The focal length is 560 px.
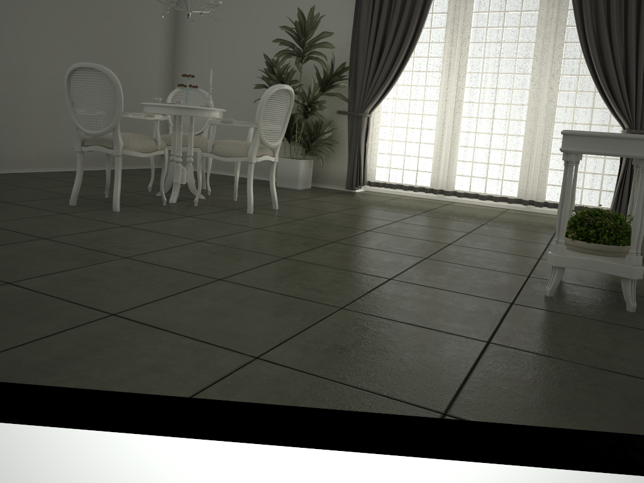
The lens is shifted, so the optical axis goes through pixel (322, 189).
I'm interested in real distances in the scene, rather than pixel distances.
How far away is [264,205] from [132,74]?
3.50 metres

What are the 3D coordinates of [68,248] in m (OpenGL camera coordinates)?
(-1.32, -0.31, -2.90)

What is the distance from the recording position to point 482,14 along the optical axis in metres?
5.96

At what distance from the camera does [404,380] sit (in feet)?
5.36

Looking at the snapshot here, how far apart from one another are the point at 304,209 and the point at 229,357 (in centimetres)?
327

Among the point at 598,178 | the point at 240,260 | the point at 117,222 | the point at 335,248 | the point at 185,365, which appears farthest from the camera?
the point at 598,178

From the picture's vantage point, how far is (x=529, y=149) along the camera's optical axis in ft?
19.3

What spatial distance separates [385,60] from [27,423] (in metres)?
5.45

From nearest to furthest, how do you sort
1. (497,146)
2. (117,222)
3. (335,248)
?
(335,248) < (117,222) < (497,146)

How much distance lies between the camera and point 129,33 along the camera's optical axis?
284 inches

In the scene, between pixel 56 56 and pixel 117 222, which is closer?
pixel 117 222

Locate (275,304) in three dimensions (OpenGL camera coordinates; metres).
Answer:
(-0.19, -0.47, -2.24)

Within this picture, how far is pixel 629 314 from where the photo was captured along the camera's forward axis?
2.50 meters

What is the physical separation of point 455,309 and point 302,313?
67cm

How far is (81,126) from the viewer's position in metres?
4.10

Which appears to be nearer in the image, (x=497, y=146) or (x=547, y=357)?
(x=547, y=357)

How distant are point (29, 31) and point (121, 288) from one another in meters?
4.85

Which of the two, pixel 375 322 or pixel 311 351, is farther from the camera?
pixel 375 322

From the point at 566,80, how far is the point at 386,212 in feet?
7.78

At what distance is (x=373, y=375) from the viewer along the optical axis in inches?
65.0

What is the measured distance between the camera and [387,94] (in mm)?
6345

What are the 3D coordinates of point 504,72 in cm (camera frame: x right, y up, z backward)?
(195, 125, -594)

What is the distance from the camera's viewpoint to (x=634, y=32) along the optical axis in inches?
203
